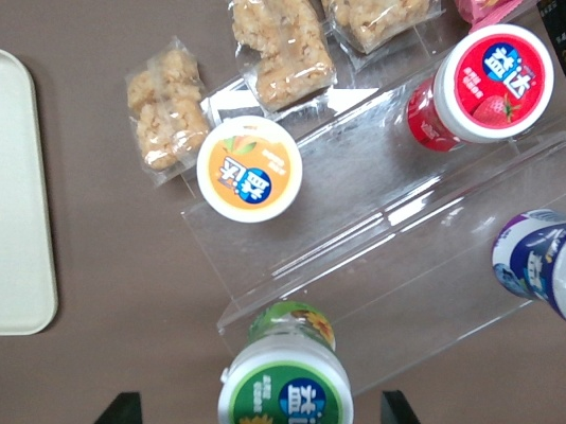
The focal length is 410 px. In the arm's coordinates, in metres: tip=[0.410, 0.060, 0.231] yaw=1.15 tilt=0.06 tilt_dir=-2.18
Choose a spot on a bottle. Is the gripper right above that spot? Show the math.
Bottle: pixel (284, 403)
Spot straight below the gripper: (267, 388)
Error right in the image ≈ 0.007 m
Error up in the image ≈ -0.007 m
Image right, in the arm's axes = (cos(yaw), sin(yaw)) = (cos(1.15), sin(1.15)) = (0.408, 0.913)
Image up, in the arm's axes = (-sin(yaw), cos(yaw)) = (-0.913, 0.408)
Move = error right × image right + error up × image up = 0.007 × (0.408, 0.913) + (-0.007) × (-0.913, 0.408) = (0.009, 0.004) m
Goal = tip + move = (0.410, 0.060) + (0.009, 0.004) = (0.419, 0.064) m
Distance to move = √(0.009² + 0.004²) = 0.010 m
Lined up (within 0.02 m)? 0.010 < 0.02, so yes
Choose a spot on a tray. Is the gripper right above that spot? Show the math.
Tray: pixel (0, 259)
Spot straight below the gripper: (267, 388)
Error right in the image ≈ -0.289 m
Error up in the image ≈ 0.026 m
Image right, in the arm's axes = (cos(yaw), sin(yaw)) = (cos(1.15), sin(1.15)) = (0.408, 0.913)
Image up, in the arm's axes = (-sin(yaw), cos(yaw)) = (-0.913, 0.408)
Move = error right × image right + error up × image up = -0.289 × (0.408, 0.913) + 0.026 × (-0.913, 0.408) = (-0.142, -0.253) m
Goal = tip + move = (0.410, 0.060) + (-0.142, -0.253) = (0.268, -0.193) m
Distance to move = √((-0.142)² + (-0.253)²) = 0.290 m
Lined up (within 0.02 m)? 0.290 ≥ 0.02, so no
